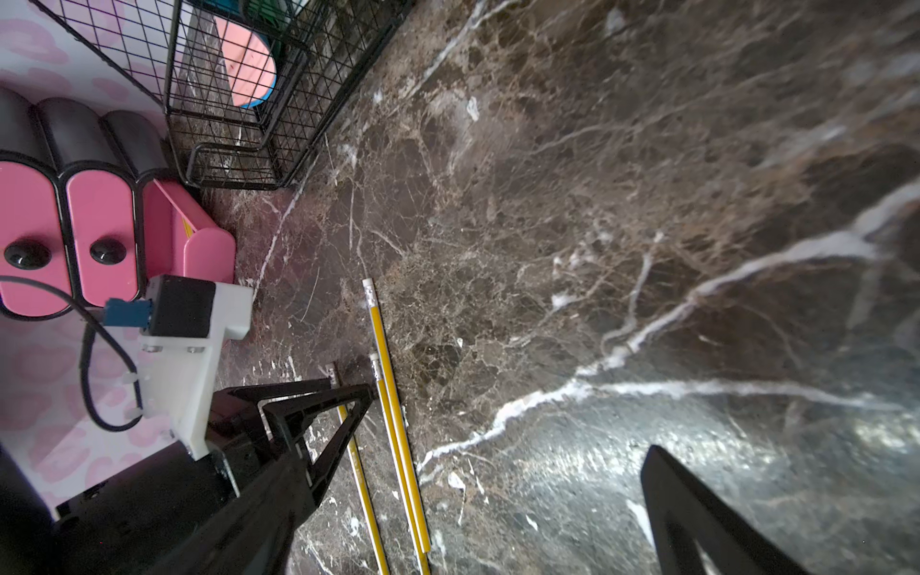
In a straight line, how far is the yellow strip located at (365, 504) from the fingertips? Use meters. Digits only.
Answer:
0.244
